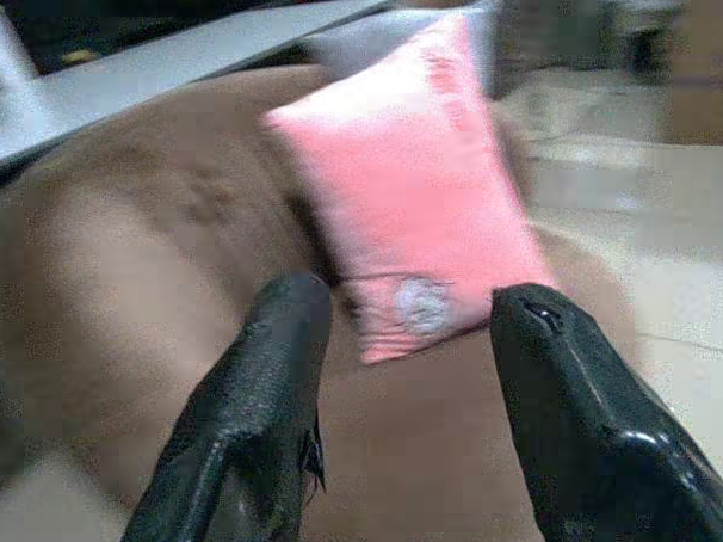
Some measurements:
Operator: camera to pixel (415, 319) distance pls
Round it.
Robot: I'd estimate 62 cm.
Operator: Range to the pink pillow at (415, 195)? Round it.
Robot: The depth is 59 cm.
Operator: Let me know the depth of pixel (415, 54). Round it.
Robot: 62 cm.
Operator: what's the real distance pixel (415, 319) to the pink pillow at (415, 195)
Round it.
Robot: My estimate is 16 cm.
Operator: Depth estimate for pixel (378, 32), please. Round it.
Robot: I'd estimate 72 cm.
